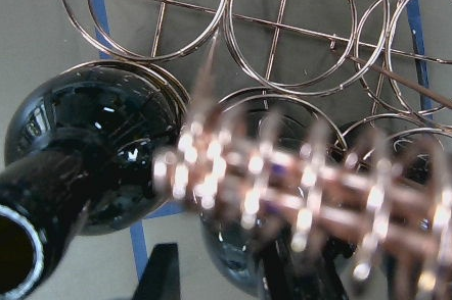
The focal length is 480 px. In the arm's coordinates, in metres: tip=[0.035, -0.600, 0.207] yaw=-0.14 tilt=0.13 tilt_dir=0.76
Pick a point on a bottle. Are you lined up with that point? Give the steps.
Bottle: at (84, 136)
Spot straight below the gripper: (281, 258)
Gap right in the picture ~ -0.065 m
Gap up in the picture ~ 0.043 m
Picture right, in the arm's axes = (cos(yaw), sin(yaw)) = (cos(-0.14), sin(-0.14)) = (0.990, -0.140)
Picture up, in the arm's axes = (-sin(yaw), cos(yaw)) = (0.140, 0.990)
Move = gap right * picture right + gap up * picture up = -0.065 * (0.990, -0.140) + 0.043 * (0.140, 0.990) = (-0.058, 0.052) m
Target = tip + move = (0.035, -0.600) + (-0.058, 0.052) = (-0.023, -0.548) m
Length of the move = sqrt((-0.058)**2 + 0.052**2) = 0.078 m
Lined up (within 0.02 m)? 0.078 >= 0.02, so no
